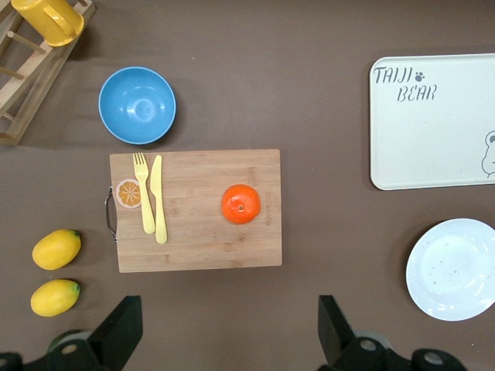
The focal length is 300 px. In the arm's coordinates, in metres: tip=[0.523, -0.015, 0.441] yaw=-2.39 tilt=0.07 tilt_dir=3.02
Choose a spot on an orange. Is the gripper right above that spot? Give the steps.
Orange: at (241, 204)
Going straight down, the gripper lands at: (235, 194)
Gap right in the image ≈ 0.011 m
Gap up in the image ≈ -0.018 m
Image right, in the arm's axes = (cos(yaw), sin(yaw)) = (cos(-2.39), sin(-2.39)) = (-0.731, -0.683)
Image up, in the arm's axes = (-sin(yaw), cos(yaw)) = (0.683, -0.731)
Move = gap right * image right + gap up * image up = 0.011 * (-0.731, -0.683) + (-0.018) * (0.683, -0.731) = (-0.020, 0.006) m
Target = tip + move = (0.523, -0.015) + (-0.020, 0.006) = (0.503, -0.009) m
Distance to move = sqrt((-0.020)^2 + 0.006^2) = 0.021 m
Lined up (within 0.02 m)? 0.021 >= 0.02, so no
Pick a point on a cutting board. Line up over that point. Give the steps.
Cutting board: at (205, 241)
Going straight down, the gripper lands at: (235, 194)
Gap right in the image ≈ -0.063 m
Gap up in the image ≈ -0.101 m
Image right, in the arm's axes = (cos(yaw), sin(yaw)) = (cos(-2.39), sin(-2.39)) = (-0.731, -0.683)
Image up, in the arm's axes = (-sin(yaw), cos(yaw)) = (0.683, -0.731)
Move = gap right * image right + gap up * image up = -0.063 * (-0.731, -0.683) + (-0.101) * (0.683, -0.731) = (-0.023, 0.117) m
Target = tip + move = (0.523, -0.015) + (-0.023, 0.117) = (0.500, 0.102) m
Distance to move = sqrt((-0.023)^2 + 0.117^2) = 0.119 m
Already lined up (within 0.02 m)? 0.119 >= 0.02, so no
